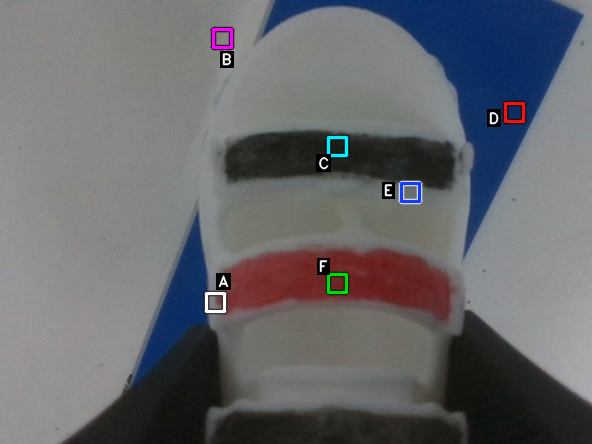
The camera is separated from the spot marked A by ten centimetres.
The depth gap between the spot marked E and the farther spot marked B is ten centimetres.
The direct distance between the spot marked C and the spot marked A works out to three centimetres.
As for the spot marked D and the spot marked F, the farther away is the spot marked D.
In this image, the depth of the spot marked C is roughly nine centimetres.
